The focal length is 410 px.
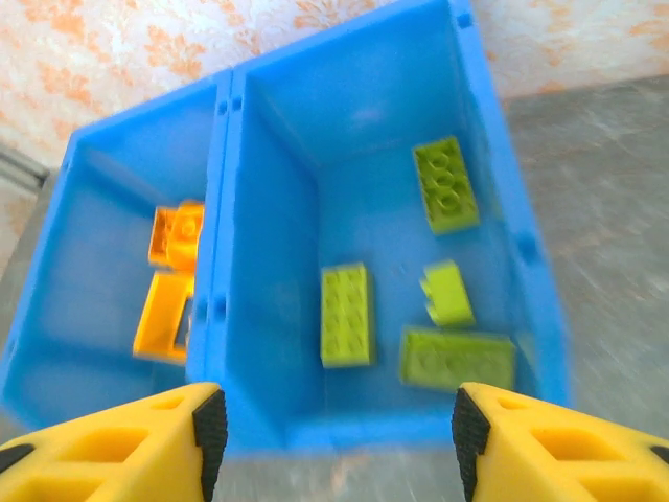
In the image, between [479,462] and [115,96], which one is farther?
[115,96]

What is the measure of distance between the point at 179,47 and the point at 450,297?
28.8 cm

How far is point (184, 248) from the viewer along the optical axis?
321 mm

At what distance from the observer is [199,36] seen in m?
0.32

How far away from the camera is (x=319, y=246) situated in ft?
1.05

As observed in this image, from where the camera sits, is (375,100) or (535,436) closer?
(535,436)

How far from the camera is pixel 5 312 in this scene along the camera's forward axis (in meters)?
0.45

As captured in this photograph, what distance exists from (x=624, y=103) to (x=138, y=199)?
0.39m

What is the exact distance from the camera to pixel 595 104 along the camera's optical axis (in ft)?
0.95

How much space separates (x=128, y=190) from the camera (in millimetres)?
348

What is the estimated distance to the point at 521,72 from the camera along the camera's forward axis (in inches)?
11.86

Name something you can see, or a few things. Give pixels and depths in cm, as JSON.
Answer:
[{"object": "orange studded plastic bricks", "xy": [185, 236], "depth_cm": 32.6}]

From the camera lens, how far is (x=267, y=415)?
208mm

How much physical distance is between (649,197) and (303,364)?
0.24 metres

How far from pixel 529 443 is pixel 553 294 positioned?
3.78 inches

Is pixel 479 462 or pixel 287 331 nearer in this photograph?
pixel 479 462

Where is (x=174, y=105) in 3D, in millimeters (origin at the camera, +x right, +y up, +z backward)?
(-117, 101, -288)

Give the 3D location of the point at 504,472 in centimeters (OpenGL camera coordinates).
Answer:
(2.8, -3.8, -6.8)
